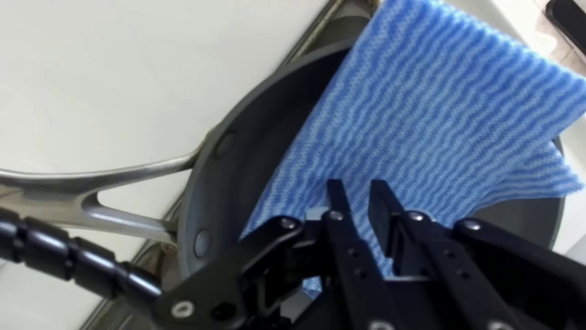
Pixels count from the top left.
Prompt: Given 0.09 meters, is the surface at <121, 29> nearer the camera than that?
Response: nope

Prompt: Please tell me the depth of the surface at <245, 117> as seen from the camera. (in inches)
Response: 6.2 inches, roughly.

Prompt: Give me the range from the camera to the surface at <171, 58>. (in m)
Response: Estimated at 0.202 meters.

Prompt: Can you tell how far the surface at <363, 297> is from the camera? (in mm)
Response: Looks like 77 millimeters.

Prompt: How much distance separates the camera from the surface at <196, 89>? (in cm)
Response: 21.1 centimeters.

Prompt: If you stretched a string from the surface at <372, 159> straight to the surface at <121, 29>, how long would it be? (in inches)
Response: Around 6.3 inches.

